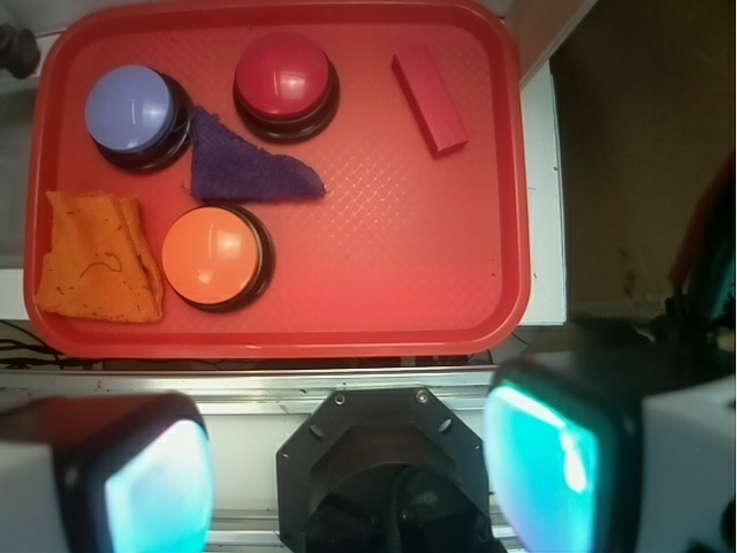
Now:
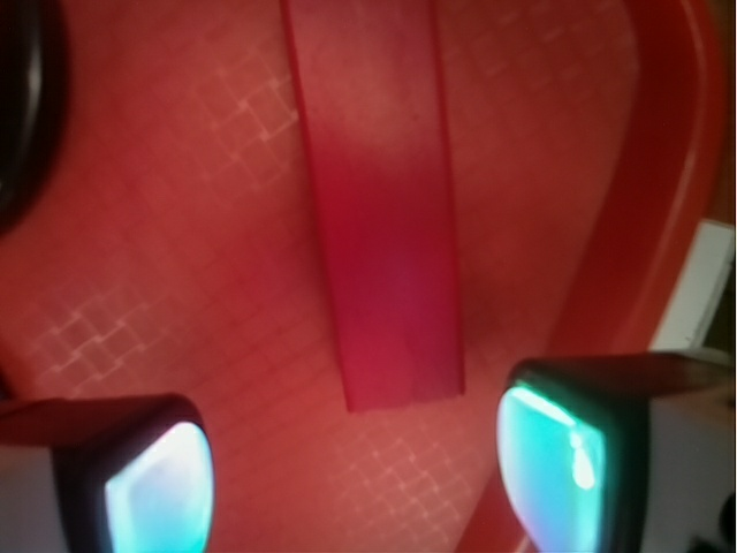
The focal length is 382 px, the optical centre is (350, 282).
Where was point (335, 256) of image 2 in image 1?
[424, 111]
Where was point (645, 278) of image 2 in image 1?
[512, 101]
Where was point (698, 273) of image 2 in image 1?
[540, 106]
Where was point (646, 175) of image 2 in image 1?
[502, 79]
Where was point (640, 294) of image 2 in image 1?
[513, 106]
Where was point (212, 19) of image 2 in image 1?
[374, 72]
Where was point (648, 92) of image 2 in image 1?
[494, 60]
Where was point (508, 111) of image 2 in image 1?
[456, 76]
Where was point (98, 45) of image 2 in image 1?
[345, 83]
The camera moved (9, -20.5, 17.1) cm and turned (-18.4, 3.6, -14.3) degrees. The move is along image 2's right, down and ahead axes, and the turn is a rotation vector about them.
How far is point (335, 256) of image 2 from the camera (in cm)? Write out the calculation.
Same point in image 1: (424, 111)
Lens distortion: small
Without the rotation = (424, 111) rotated by (18.4, -3.6, 14.3) degrees = (478, -34)
Shift in y = -34 − 256 = -290 px
Pixels from centre = -34 − 282 = -316 px
Depth = (focal length × move down − pixels from centre × move ahead) ÷ shift = (382 × (-20.5) − (-316) × 17.1) ÷ (-290) = (-7831 − (-5403.6)) ÷ (-290) = -2427.4 ÷ (-290) = 8.4 cm
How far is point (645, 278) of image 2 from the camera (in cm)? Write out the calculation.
Same point in image 1: (512, 101)
Lens distortion: too large to triangulate
Depth by eye ≈ 8.9 cm
